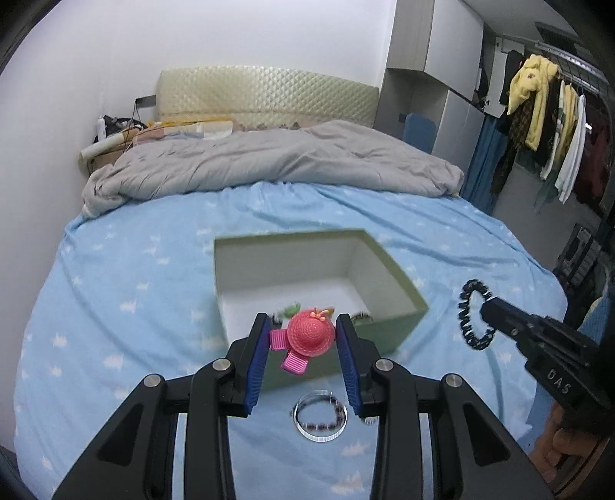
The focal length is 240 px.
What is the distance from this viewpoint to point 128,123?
1.161m

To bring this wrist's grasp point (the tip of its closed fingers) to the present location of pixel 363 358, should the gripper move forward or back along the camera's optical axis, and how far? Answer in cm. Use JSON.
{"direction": "back", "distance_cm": 4.8}

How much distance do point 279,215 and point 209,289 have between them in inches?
10.50

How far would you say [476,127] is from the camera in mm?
1618

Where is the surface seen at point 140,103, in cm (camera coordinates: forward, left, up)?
(115.7, 120.2, 115.1)

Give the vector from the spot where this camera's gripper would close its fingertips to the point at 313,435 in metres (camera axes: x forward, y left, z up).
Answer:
(0.089, -0.013, -0.172)

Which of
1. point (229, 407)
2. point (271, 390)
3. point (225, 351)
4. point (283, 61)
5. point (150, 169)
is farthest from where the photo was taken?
point (283, 61)

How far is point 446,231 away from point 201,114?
1.657 metres

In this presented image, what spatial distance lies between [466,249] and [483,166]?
79.79 inches

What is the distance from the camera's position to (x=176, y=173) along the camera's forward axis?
2.025 feet

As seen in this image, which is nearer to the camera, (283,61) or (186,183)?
(186,183)

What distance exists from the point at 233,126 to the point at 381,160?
34.86 inches

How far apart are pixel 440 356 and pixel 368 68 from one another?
2.198 metres

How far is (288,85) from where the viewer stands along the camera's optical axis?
1414 mm

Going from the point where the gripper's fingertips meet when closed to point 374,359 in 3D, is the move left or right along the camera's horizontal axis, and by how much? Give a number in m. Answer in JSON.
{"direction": "right", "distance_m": 0.028}

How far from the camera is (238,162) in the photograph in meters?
0.674

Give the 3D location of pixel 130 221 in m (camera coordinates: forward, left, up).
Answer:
(0.489, 0.443, 0.095)

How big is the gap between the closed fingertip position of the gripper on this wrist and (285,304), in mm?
248

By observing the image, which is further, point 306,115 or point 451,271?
point 306,115

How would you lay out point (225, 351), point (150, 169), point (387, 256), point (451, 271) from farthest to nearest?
point (150, 169) > point (451, 271) > point (387, 256) > point (225, 351)

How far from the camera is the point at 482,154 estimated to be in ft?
5.690

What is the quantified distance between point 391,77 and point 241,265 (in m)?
2.199

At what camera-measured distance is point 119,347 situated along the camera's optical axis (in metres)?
0.251

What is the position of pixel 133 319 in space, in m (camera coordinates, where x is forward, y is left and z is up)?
(0.295, 0.266, -0.096)

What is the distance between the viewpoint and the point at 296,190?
0.715 m

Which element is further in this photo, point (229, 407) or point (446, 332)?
point (446, 332)

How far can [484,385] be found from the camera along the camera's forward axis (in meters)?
0.268
